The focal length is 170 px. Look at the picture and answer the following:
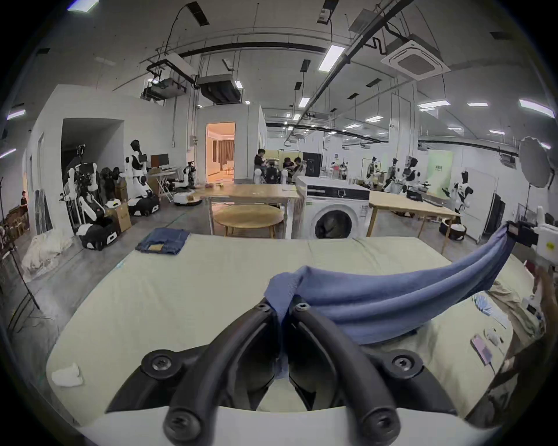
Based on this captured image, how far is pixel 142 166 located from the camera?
249.8 centimetres

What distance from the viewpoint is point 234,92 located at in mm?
4250

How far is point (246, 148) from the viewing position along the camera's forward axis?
559.1 cm

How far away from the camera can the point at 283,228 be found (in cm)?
175.8

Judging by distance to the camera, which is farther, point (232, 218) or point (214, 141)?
point (214, 141)

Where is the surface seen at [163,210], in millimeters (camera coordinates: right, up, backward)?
(-2473, 278, -2967)

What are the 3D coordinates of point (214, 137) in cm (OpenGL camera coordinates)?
(-266.7, 354.8, -591.2)

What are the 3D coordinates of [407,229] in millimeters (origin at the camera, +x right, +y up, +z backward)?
(2658, -128, -2788)

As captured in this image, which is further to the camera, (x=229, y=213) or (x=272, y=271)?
(x=229, y=213)

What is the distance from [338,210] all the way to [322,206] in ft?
0.51

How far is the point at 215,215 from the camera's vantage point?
167.6cm

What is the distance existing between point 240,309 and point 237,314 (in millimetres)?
23

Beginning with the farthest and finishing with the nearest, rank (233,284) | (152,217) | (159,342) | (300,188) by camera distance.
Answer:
(152,217)
(300,188)
(233,284)
(159,342)

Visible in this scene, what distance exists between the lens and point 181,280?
0.56 m

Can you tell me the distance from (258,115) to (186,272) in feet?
20.41

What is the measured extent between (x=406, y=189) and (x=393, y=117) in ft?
12.47

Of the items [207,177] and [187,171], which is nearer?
[187,171]

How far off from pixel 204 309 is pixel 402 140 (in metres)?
7.44

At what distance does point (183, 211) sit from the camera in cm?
301.2

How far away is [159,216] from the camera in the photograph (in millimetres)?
2674

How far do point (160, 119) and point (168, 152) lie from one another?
4.033 feet

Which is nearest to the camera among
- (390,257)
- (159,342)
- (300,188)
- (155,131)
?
(159,342)

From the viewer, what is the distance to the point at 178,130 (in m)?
4.42
